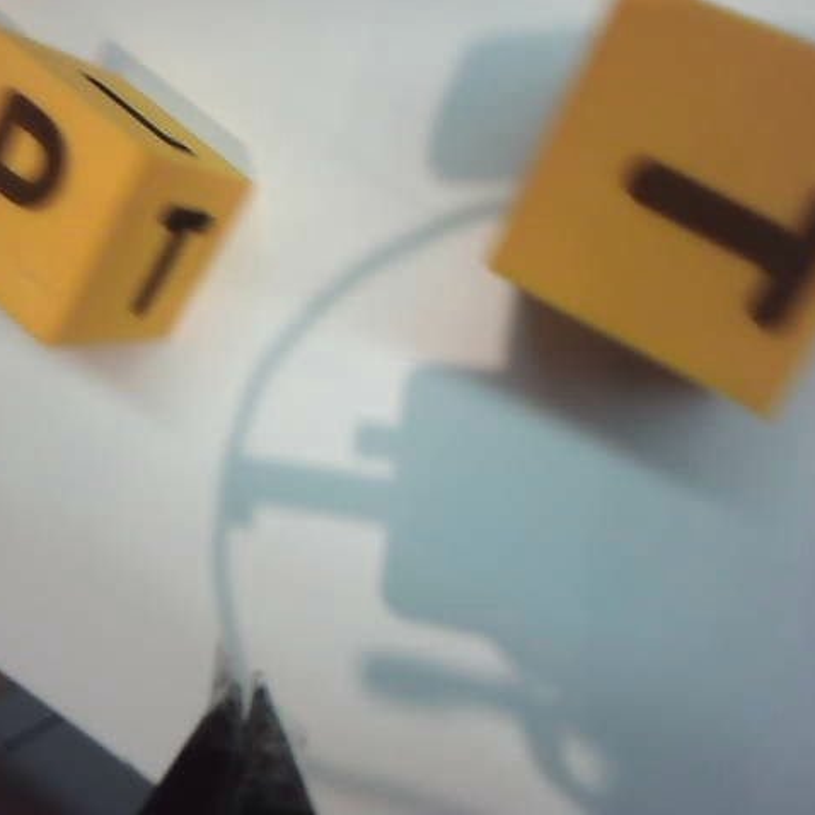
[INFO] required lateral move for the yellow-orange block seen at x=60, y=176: left
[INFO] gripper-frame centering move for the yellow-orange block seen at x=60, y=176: 5 centimetres left and 4 centimetres up
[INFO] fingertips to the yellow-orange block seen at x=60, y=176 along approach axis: 10 centimetres
